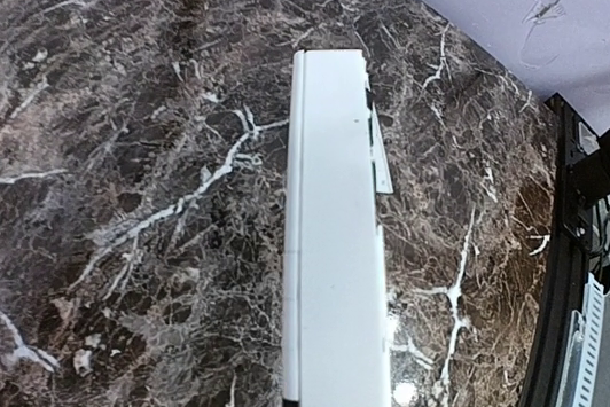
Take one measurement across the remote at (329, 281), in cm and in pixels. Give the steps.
Actual size ≈ 2.2 cm
Opposite edges: (283, 282), (384, 280)
Size in pixels = sqrt((384 - 283)^2 + (282 - 280)^2) = 101 px
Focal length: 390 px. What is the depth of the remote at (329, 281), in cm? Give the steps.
Depth = focal length * actual size / size in pixels = 390 * 2.2 / 101 = 8.5 cm
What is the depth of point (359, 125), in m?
0.102
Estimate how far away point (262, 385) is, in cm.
24.1
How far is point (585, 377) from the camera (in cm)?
36.7
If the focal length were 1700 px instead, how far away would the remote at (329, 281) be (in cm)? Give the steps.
Depth = focal length * actual size / size in pixels = 1700 * 2.2 / 101 = 37.0 cm
